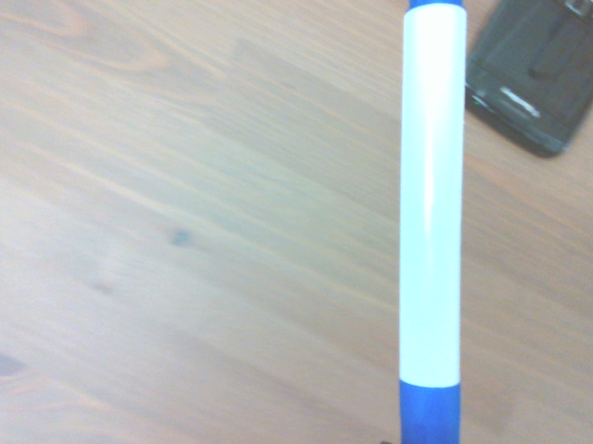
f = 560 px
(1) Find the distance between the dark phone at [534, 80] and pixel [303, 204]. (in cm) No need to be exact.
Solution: I get 12cm.
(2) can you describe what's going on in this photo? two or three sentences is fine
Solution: a white and blue marker or pen runs up and down the right side of the view, over a wooden surface with visible grain and a few knots. a dark device that looks like a phone is partly in view at the top right. the rest of the surface is clear and the picture is a bit blurry.
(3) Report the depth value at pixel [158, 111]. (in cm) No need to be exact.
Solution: It's about 26cm away.
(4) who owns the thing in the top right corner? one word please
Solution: unknown
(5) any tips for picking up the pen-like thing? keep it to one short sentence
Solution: grip it gently across the middle of its body so it doesn't roll or slip.
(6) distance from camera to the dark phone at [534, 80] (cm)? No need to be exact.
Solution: Somewhere near 26cm.
